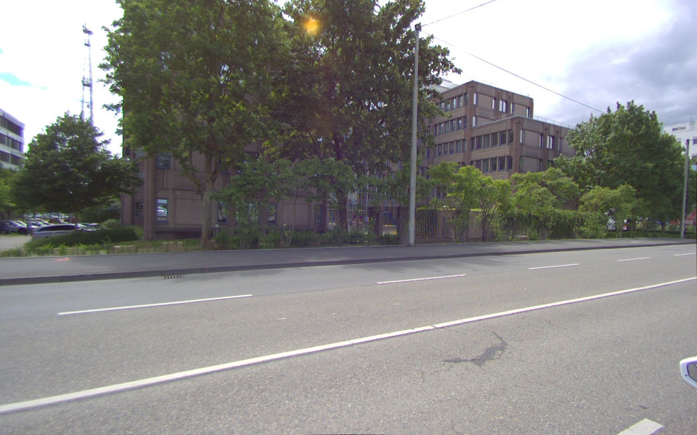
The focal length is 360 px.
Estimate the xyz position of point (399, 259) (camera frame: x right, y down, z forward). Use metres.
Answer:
(1.74, 1.33, 12.73)

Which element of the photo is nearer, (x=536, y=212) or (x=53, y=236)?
(x=53, y=236)

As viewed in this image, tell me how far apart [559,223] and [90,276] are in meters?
31.6

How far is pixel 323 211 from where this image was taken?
2972 centimetres

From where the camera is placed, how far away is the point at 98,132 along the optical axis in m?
24.2

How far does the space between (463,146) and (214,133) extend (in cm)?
4136

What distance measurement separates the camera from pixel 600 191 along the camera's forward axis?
29925 mm

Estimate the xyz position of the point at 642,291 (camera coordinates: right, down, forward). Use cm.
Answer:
(614, 145, 755)

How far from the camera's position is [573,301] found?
6.55 metres

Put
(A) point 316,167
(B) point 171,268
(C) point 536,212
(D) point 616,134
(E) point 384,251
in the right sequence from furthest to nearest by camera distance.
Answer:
(D) point 616,134 → (C) point 536,212 → (A) point 316,167 → (E) point 384,251 → (B) point 171,268

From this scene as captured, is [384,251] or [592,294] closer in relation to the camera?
[592,294]

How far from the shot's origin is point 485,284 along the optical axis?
799cm

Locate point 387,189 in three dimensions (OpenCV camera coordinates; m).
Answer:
(1.84, -1.51, 18.18)

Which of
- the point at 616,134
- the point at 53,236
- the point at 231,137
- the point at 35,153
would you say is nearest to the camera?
the point at 231,137

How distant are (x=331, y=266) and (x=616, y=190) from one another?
30571mm

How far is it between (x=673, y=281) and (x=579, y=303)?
4.63 m

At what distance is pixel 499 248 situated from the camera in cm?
1631

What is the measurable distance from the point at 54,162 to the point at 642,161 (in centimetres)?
4425

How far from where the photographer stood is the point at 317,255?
12010 mm

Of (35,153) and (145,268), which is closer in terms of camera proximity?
(145,268)

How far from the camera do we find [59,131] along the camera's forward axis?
75.7 feet

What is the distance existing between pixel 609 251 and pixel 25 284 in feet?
70.5

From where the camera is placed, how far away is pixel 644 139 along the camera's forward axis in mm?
33151
